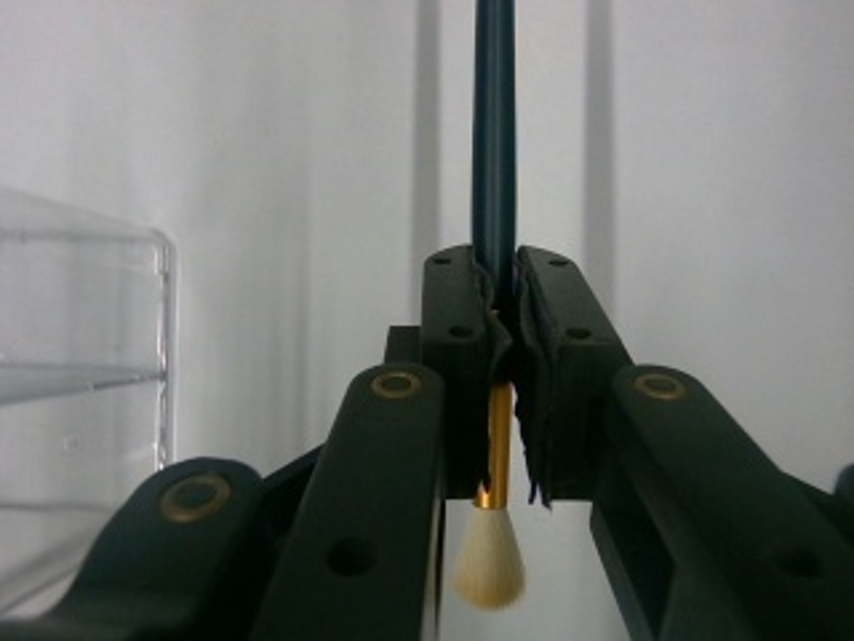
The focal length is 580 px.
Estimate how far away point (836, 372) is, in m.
0.16
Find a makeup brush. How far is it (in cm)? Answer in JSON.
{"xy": [489, 562], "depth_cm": 10.6}
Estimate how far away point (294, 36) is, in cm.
16.7
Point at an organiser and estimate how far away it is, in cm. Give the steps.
Location: (33, 281)
Edge pixels: (32, 198), (32, 594)
Size in the image = 594 - 198 = 396 px
True size: about 12.0 cm
Depth = focal length * true size / size in the image = 580 * 12.0 / 396 = 17.6 cm
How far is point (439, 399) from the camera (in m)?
0.07
